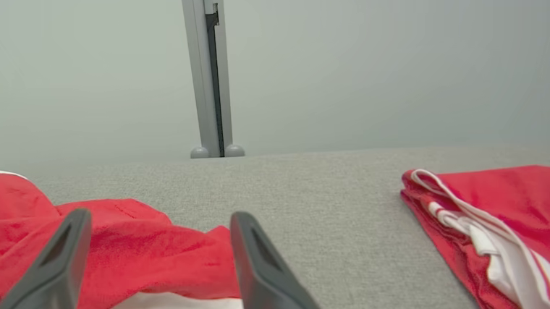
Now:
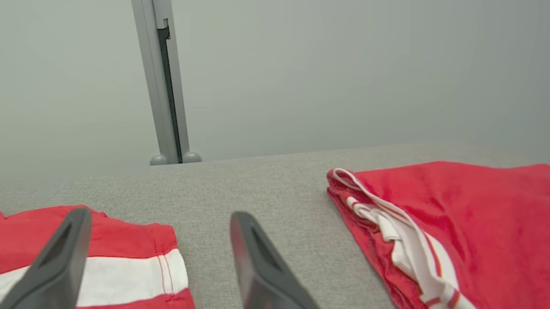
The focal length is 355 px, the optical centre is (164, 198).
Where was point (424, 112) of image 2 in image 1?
[494, 108]
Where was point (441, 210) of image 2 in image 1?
[543, 222]
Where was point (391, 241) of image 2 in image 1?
[486, 255]
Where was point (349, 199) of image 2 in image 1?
[431, 204]
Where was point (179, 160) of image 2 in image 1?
[221, 153]
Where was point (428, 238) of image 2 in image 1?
[534, 255]
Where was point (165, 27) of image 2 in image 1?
[214, 12]
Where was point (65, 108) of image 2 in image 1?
[106, 96]
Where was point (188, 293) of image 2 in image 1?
hidden
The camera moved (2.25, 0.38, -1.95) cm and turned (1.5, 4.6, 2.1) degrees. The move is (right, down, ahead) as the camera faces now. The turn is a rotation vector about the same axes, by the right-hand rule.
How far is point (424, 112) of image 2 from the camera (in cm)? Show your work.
Same point in image 1: (494, 108)
Lens distortion: too large to triangulate
Depth ≈ 63.4 cm
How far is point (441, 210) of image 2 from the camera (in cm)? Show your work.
Same point in image 1: (543, 222)
Lens distortion: too large to triangulate
Depth ≈ 25.2 cm
